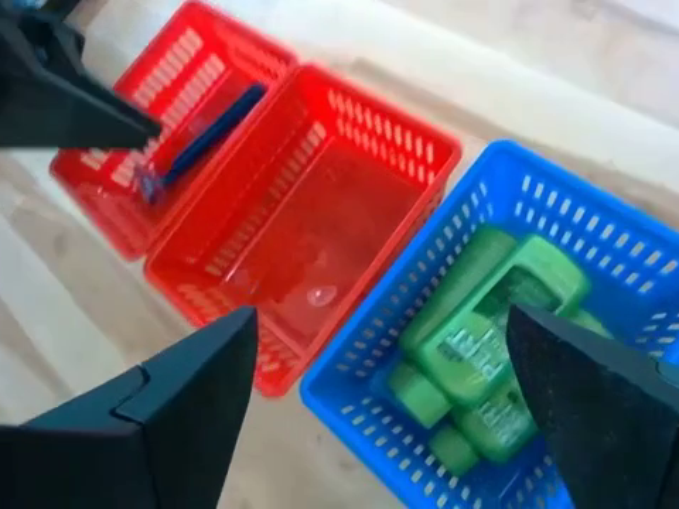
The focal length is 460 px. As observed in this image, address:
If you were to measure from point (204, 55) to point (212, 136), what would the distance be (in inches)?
2.33

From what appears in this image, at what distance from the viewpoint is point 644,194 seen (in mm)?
239

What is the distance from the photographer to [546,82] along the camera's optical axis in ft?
0.897

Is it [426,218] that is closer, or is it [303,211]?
[426,218]

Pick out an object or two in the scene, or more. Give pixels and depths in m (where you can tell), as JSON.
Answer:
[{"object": "blue stick", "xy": [205, 133], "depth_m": 0.337}, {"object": "end red basket", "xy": [169, 115]}]

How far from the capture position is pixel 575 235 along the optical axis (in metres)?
0.219

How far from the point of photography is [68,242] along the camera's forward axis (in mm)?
362

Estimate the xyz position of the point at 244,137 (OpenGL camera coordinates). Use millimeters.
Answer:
(-54, 66, -261)

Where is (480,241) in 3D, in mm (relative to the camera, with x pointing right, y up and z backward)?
(72, 7, -234)

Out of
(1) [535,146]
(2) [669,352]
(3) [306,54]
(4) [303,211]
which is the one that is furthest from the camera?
(3) [306,54]

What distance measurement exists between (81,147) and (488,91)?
23.5 centimetres

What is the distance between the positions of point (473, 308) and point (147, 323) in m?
0.224

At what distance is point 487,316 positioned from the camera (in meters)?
0.199

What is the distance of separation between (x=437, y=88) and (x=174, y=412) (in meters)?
0.278

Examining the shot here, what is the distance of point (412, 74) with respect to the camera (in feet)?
1.001

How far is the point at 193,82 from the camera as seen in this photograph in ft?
1.116

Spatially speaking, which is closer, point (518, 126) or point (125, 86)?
point (518, 126)

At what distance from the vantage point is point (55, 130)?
22.9cm
